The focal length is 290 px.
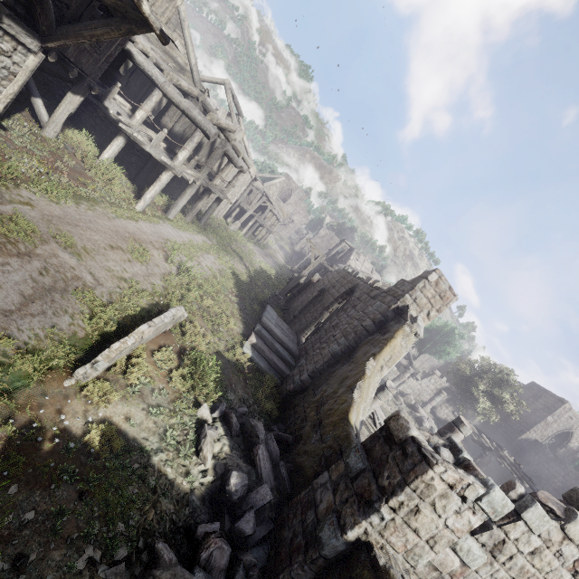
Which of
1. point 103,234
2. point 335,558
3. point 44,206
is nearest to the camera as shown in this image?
point 335,558

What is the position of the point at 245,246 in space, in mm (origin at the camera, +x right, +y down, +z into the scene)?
(-4246, -4159, 28016)

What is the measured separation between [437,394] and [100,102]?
27987mm

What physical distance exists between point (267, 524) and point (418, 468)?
10.9 feet

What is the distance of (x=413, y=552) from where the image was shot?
4535mm

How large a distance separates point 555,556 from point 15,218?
12541mm

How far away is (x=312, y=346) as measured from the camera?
12.9m

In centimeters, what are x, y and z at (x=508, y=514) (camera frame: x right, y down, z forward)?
(381, 391, 503)

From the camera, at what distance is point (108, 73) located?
14.3 m

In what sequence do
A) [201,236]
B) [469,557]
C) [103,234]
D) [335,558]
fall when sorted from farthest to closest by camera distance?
[201,236], [103,234], [469,557], [335,558]

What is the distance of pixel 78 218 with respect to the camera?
27.4ft

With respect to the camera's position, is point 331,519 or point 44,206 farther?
point 44,206

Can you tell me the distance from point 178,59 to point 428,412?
28068 mm

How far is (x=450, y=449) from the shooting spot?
5414mm

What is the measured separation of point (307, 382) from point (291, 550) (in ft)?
17.2

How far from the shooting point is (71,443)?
4.47 m

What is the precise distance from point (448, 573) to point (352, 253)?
45124 mm

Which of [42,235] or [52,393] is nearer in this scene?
[52,393]

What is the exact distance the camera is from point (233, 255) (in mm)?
20422

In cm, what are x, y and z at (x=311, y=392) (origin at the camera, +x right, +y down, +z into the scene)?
(72, 335, 945)

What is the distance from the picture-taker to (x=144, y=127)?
13.2 meters

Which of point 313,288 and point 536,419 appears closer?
point 313,288

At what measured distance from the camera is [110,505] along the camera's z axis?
4.34 meters
